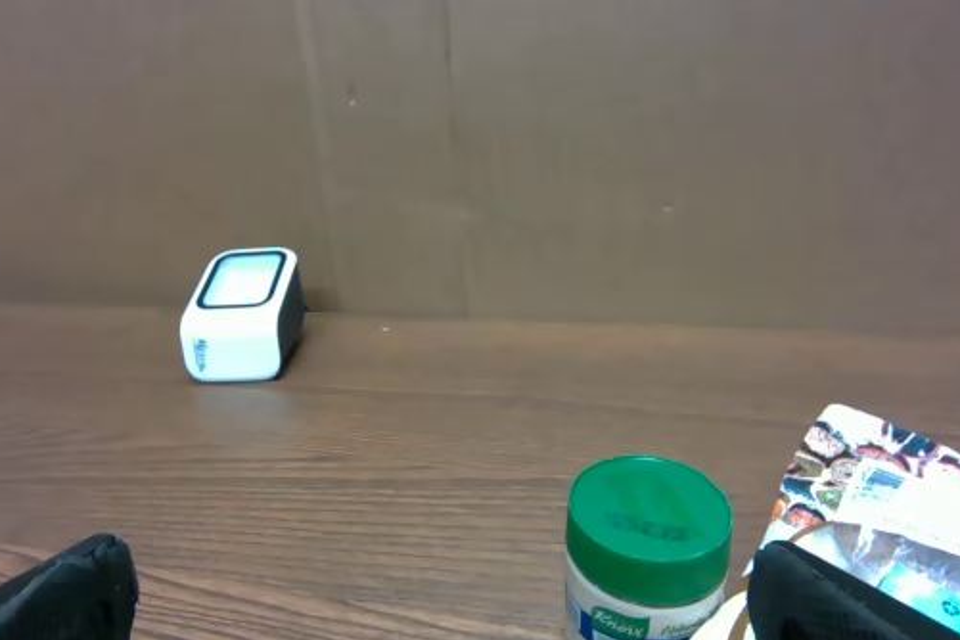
**Give me the fingertip distance to the jar located at (648, 510). Tell me briefly.**
My estimate: 176 mm.

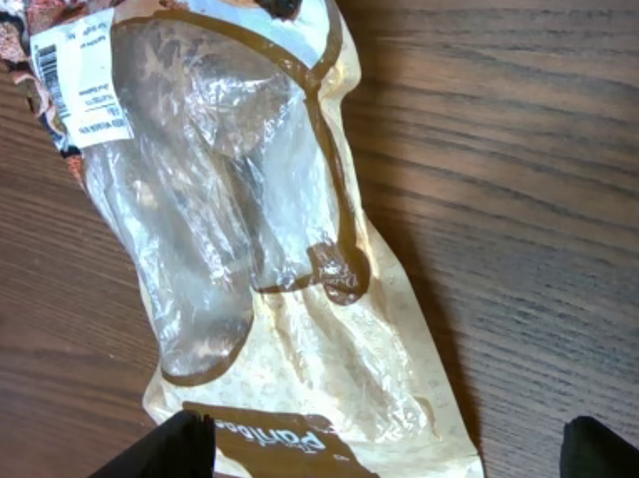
**Give me the fingertip distance to the packet located at (174, 45). Tell me briefly.**
My estimate: 119 mm.

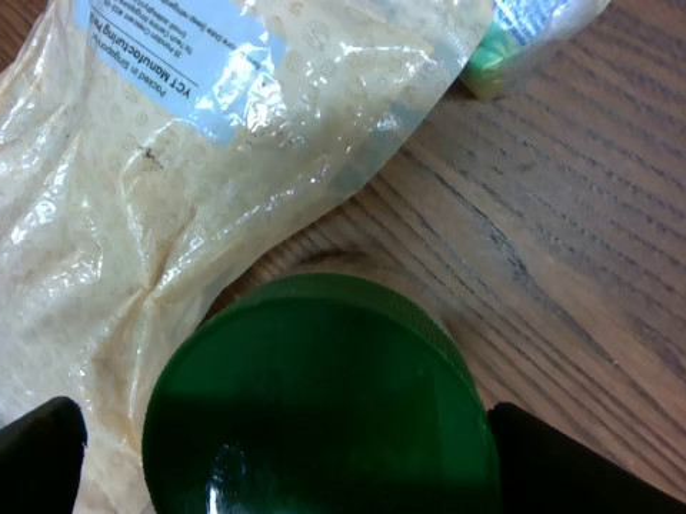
**Give me the fingertip distance to the green lid located at (315, 416). Tell me briefly.**
My estimate: 16 mm.

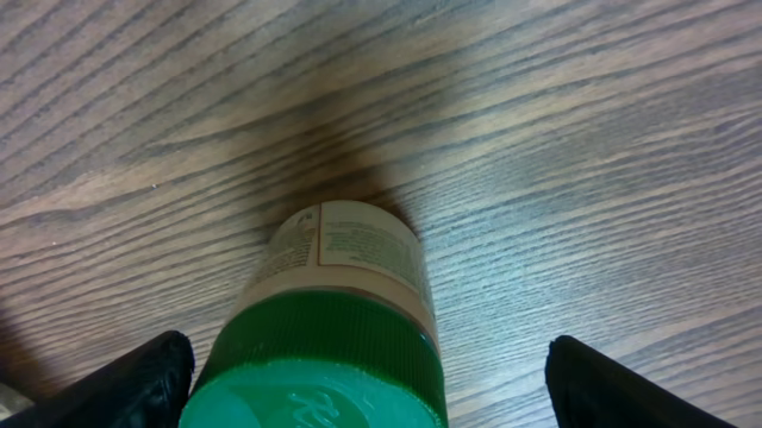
**Give me the fingertip distance to the round green-lidded plastic jar located at (324, 360). Tell me briefly.**
My estimate: 22 mm.

